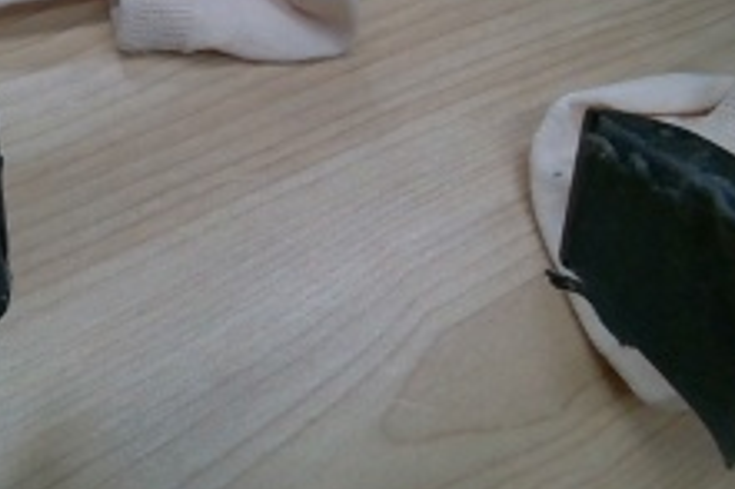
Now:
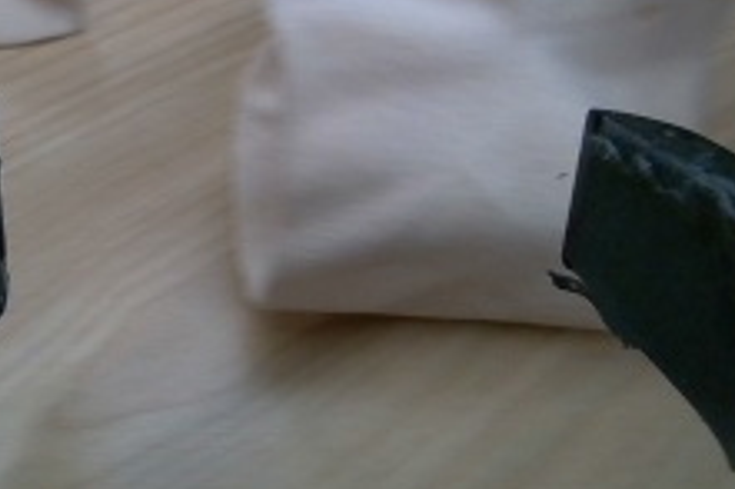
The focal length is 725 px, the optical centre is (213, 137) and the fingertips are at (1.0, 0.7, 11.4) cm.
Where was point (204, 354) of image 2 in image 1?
[520, 378]
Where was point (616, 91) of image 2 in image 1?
out of view
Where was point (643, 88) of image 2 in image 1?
out of view
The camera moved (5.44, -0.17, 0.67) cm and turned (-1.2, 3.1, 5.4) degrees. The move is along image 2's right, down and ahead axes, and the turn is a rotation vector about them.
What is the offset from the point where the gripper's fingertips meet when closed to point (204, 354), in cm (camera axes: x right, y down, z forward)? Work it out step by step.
Same point in image 1: (520, 378)
Lens distortion: small
Corrected for the turn = (520, 378) rotated by (1.2, -3.1, -5.4) degrees = (493, 329)
Shift in x = 493 - 204 = 289 px
Pixels from centre = 493 - 213 = 280 px
Depth = (focal length · move right - pixels from centre · move ahead) / shift = (725 · 5.44 - 280 · 0.67) / 289 = (3944 - 187.6) / 289 = 3756.4 / 289 = 13.0 cm
Right of the camera = (x - centre x) · depth / focal length = (204 - 213) · 13.0 / 725 = -0.2 cm
Down from the camera = (y - centre y) · depth / focal length = (354 - 137) · 13.0 / 725 = 3.9 cm
Offset = (right, down, depth) - fingertips = (-0.2, 3.9, 13.0) - (1.0, 0.7, 11.4) = (-1.2, 3.2, 1.6) cm
If I closed now, would that point be between the fingertips? no
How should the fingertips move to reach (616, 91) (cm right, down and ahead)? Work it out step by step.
Same point in image 1: out of view, so can't triangulate
Depth ≈ 10.5 cm
Right of the camera = (x - centre x) · depth / focal length = (616 - 213) · 10.5 / 725 = 5.8 cm
Down from the camera = (y - centre y) · depth / focal length = (91 - 137) · 10.5 / 725 = -0.7 cm
Offset = (right, down, depth) - fingertips = (5.8, -0.7, 10.5) - (1.0, 0.7, 11.4) = (4.8, -1.4, -0.9) cm
If I closed now, would that point be between the fingertips? maybe
